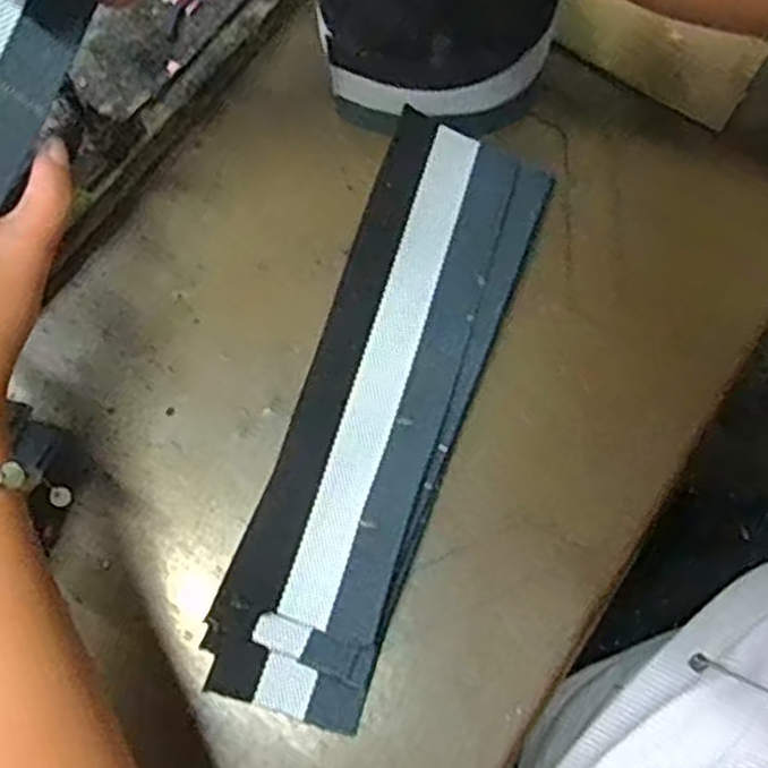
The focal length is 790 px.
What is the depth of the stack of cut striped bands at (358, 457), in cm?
41.1
